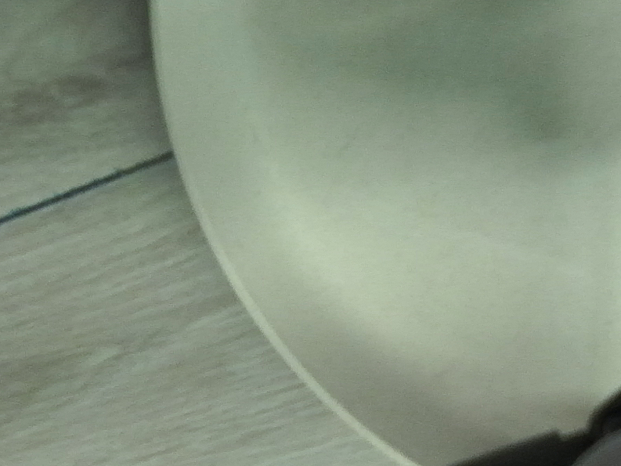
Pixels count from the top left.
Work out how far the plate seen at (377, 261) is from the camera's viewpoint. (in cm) 21.8
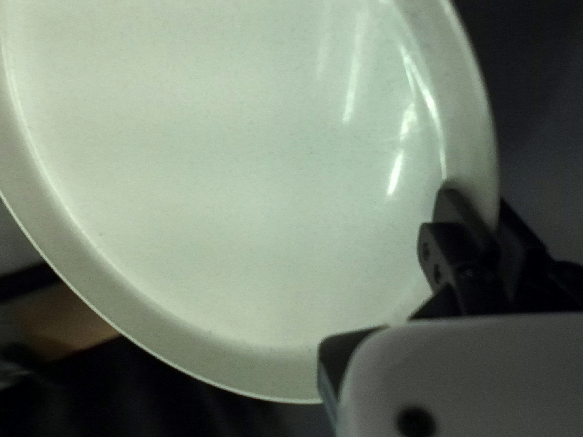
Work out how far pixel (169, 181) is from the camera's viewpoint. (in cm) 23.8
